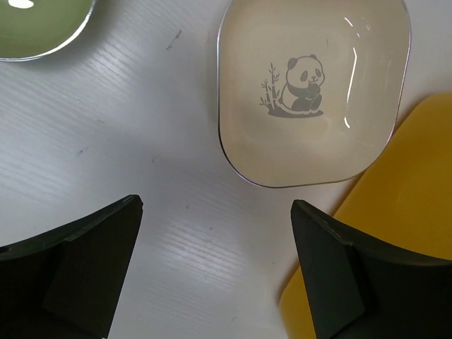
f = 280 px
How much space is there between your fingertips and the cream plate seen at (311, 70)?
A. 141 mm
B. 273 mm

A

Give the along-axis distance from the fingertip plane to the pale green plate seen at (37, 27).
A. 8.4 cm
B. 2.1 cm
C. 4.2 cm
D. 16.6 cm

A

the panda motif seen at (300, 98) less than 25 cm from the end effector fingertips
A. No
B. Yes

B

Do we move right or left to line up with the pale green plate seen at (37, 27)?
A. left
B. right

A

